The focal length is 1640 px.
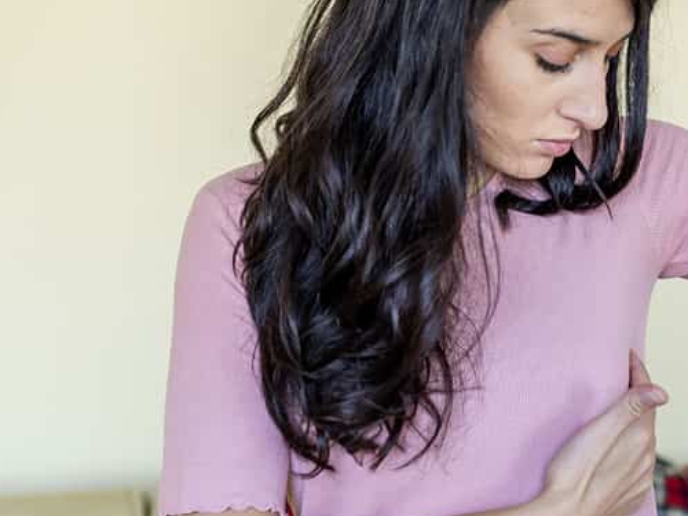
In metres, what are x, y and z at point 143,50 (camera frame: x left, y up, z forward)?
(0.31, 0.32, 2.58)

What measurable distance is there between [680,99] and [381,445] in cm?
158

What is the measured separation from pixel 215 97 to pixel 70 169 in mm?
250

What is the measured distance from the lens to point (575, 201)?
1.27 metres

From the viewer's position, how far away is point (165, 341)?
8.65ft

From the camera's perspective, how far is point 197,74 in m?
2.59

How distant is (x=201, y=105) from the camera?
2.60 meters

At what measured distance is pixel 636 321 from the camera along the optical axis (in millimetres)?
1304

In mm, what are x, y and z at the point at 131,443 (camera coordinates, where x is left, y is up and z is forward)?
(338, -296, 2656)

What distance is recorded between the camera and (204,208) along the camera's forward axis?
1245 mm

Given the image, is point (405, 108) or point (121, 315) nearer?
point (405, 108)

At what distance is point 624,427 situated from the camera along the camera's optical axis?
3.97 feet

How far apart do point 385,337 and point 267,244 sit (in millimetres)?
113

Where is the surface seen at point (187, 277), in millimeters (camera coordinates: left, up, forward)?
(115, -14, 1232)

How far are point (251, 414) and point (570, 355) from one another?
0.25m

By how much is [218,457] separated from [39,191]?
4.81 ft

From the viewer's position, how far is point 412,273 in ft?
4.01

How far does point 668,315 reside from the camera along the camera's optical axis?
273cm

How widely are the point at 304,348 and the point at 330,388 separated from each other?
0.04 meters

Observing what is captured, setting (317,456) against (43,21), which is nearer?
(317,456)

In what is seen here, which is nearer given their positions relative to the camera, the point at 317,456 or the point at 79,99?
the point at 317,456
